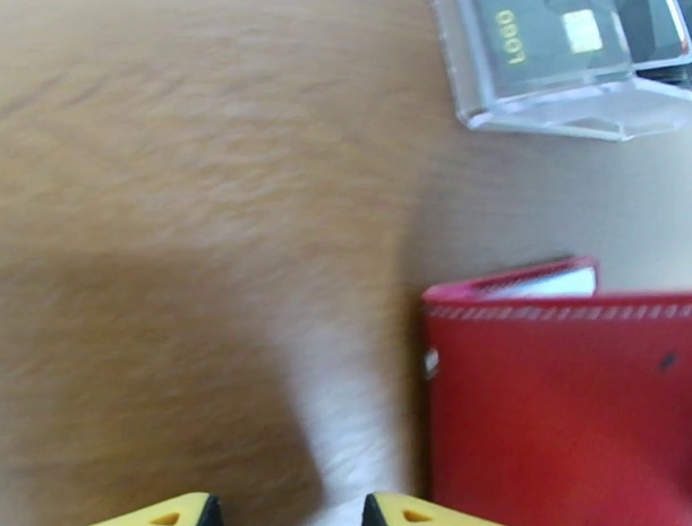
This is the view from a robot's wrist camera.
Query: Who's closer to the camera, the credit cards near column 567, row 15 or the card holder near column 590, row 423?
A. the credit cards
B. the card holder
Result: B
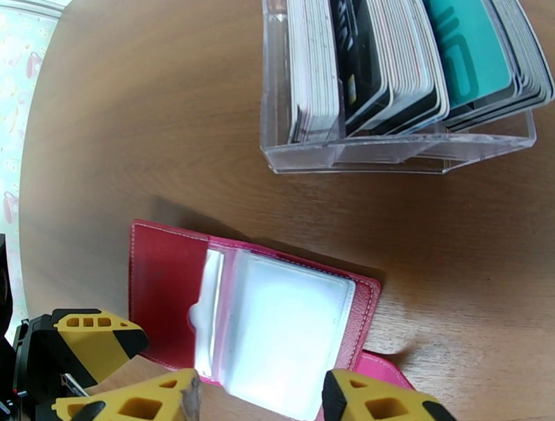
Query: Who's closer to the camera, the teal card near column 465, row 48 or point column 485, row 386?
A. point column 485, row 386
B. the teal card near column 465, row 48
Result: B
